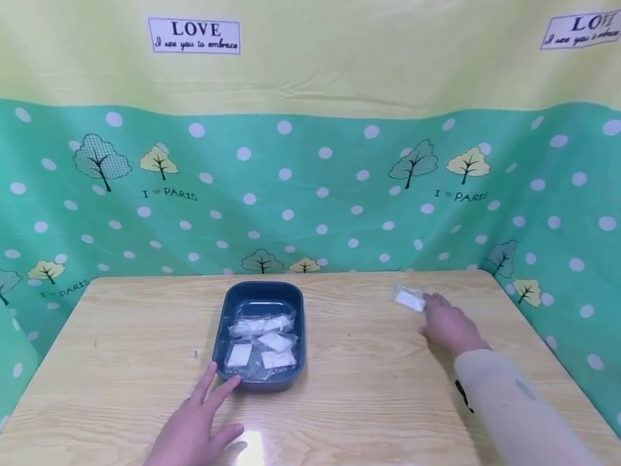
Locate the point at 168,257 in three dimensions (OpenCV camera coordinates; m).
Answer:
(-0.345, 0.066, 0.785)

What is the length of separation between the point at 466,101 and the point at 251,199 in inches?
16.93

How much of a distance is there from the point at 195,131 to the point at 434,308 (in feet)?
1.900

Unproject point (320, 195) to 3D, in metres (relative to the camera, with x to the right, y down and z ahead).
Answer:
(0.020, -0.089, 0.732)

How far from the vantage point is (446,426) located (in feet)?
1.914

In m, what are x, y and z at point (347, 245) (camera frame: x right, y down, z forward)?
(0.086, 0.033, 0.820)

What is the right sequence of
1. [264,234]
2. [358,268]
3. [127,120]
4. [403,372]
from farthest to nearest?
[358,268] > [264,234] > [403,372] > [127,120]

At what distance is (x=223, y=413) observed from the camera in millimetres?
562

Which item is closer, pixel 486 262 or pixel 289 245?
pixel 289 245

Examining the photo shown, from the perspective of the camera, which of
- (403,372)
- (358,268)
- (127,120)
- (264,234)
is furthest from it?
(358,268)

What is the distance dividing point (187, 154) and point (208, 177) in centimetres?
5.9

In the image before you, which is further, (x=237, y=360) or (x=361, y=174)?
(x=361, y=174)

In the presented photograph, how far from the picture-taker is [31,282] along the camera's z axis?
0.694 m

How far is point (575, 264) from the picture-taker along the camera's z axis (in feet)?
2.312

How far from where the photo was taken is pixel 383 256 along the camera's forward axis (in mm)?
858

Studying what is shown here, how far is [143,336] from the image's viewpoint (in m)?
0.668

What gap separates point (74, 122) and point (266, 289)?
19.85 inches

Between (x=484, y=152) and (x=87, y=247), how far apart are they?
2.842 feet

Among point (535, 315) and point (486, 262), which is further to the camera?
point (486, 262)

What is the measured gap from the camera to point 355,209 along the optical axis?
0.769 metres

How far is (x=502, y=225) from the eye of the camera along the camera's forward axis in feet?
2.739

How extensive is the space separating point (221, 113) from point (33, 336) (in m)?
0.741

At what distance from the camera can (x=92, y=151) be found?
569 millimetres
